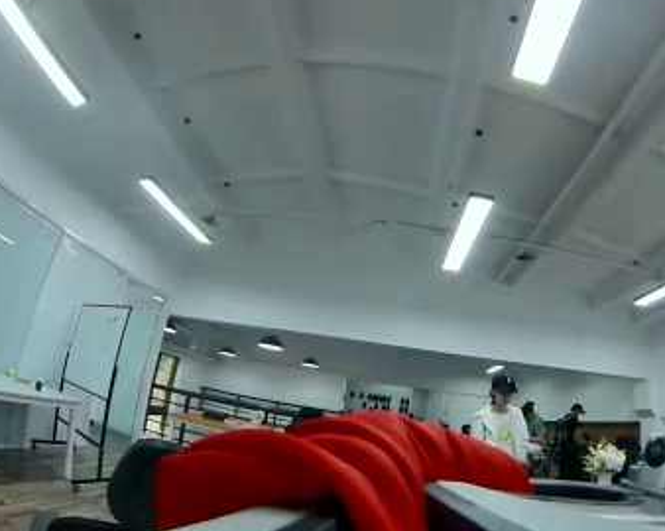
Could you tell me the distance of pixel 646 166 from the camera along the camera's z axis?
200.2 cm

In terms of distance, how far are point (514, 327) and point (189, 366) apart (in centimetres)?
629.9

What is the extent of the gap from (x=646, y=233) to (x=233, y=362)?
716.0 cm

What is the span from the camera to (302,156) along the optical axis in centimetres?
368.0

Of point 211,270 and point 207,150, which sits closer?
point 207,150

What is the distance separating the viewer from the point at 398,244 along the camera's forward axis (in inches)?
182.79

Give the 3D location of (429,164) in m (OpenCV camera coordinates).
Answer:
(1.052, -1.183, 3.278)

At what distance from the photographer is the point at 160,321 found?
15.960ft

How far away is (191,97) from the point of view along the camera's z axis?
122.83 inches

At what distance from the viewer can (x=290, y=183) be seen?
4139 mm

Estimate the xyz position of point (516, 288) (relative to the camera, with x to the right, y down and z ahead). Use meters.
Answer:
(2.989, 0.260, 4.287)

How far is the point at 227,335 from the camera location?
6.008m

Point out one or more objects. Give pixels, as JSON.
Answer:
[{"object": "red garment", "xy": [382, 520]}]

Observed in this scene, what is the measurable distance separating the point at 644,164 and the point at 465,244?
6.839 feet

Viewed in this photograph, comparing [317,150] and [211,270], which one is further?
[211,270]

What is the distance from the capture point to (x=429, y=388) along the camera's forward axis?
476.9cm

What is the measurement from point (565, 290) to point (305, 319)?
4.440 m

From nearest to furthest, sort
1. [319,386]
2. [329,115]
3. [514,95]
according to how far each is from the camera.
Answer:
[514,95] → [329,115] → [319,386]
